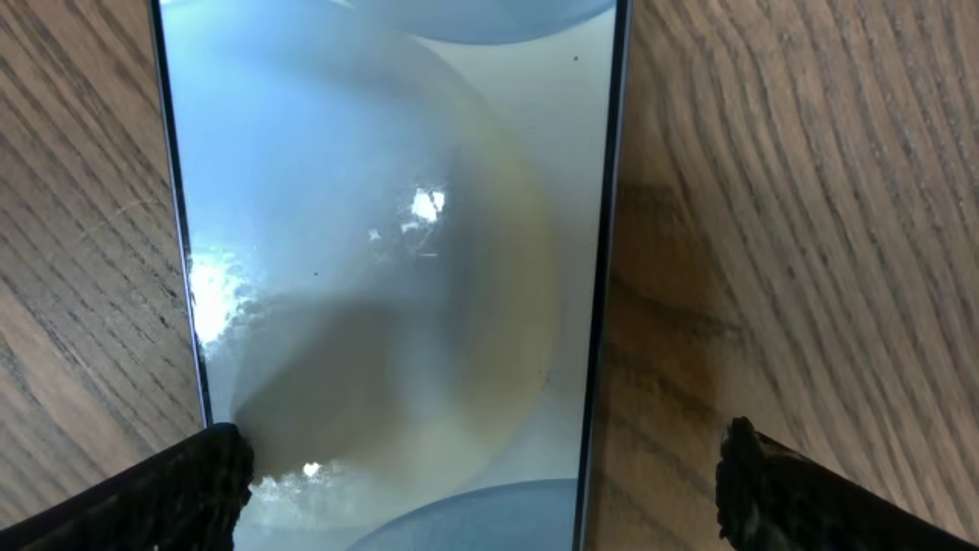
displacement to the phone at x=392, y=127, fingertip origin, gripper axes
Answer in mm. Roughly is fine.
left 17 mm; up 57 mm; forward 21 mm
